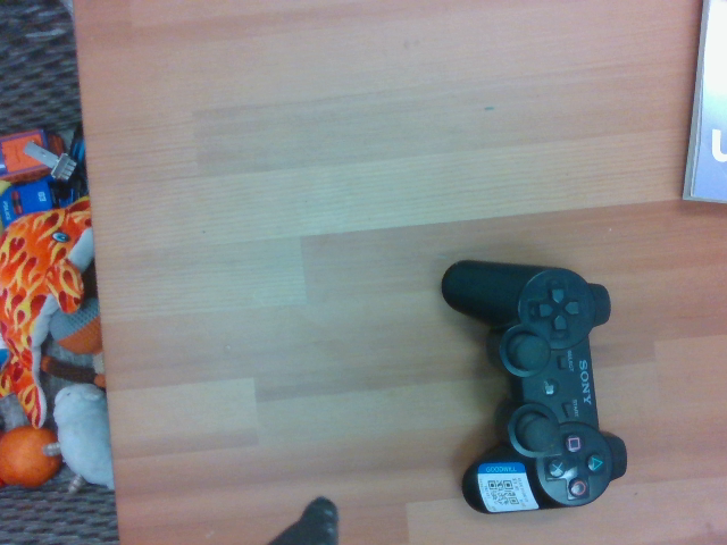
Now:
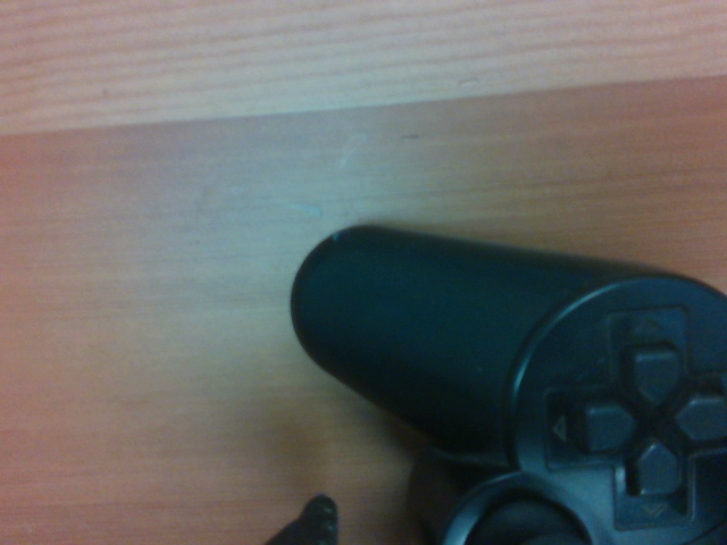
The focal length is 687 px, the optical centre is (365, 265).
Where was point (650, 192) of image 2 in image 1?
[558, 248]
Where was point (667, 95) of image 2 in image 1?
[562, 216]
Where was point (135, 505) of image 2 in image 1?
[380, 365]
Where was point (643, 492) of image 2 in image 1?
[556, 328]
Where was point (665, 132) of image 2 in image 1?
[562, 228]
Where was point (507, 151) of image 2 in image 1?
[510, 235]
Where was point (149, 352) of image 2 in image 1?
[385, 308]
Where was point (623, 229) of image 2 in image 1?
[550, 261]
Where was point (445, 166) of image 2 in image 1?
[489, 240]
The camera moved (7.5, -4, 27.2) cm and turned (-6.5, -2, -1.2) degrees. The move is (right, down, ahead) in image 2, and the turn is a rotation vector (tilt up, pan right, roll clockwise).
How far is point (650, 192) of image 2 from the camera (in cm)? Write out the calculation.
In image 1: (558, 248)
Lens distortion: small
Without the rotation = (558, 248) rotated by (6.5, 2, 1.2) degrees = (587, 173)
Shift in x = 587 - 650 = -63 px
Pixels from centre = 587 - 365 = 222 px
Depth = (focal length * move right - pixels from centre * move ahead) / shift = (687 * 7.5 - 222 * 27.2) / (-63) = (5152.5 - 6038.4) / (-63) = -885.9 / (-63) = 14.1 cm
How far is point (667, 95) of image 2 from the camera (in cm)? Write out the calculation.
In image 1: (562, 216)
Lens distortion: small
Without the rotation = (562, 216) rotated by (6.5, 2, 1.2) degrees = (593, 140)
Shift in x = 593 - 667 = -74 px
Pixels from centre = 593 - 365 = 228 px
Depth = (focal length * move right - pixels from centre * move ahead) / shift = (687 * 7.5 - 228 * 27.2) / (-74) = (5152.5 - 6201.6) / (-74) = -1049.1 / (-74) = 14.2 cm
